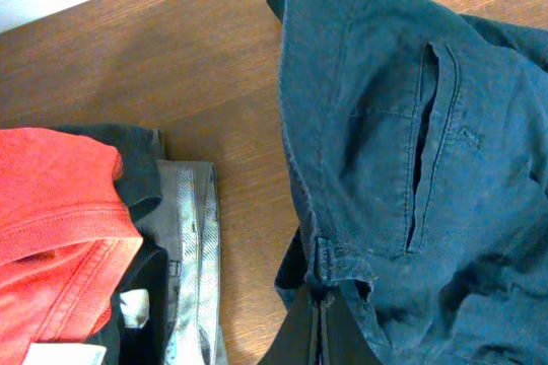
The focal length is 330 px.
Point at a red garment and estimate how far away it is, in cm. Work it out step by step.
Position in the image: (69, 237)
Edge pixels: (70, 135), (70, 341)
Size in the image = 341 - 135 = 206 px
Actual size ≈ 12.6 cm
Depth = focal length * actual size / size in the image = 330 * 12.6 / 206 = 20.2 cm
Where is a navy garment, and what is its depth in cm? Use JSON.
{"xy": [466, 120], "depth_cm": 26.4}
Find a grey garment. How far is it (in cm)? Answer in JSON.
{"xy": [182, 223], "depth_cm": 26.8}
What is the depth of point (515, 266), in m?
0.266
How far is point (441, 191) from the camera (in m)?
0.267
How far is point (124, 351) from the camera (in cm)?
25.5
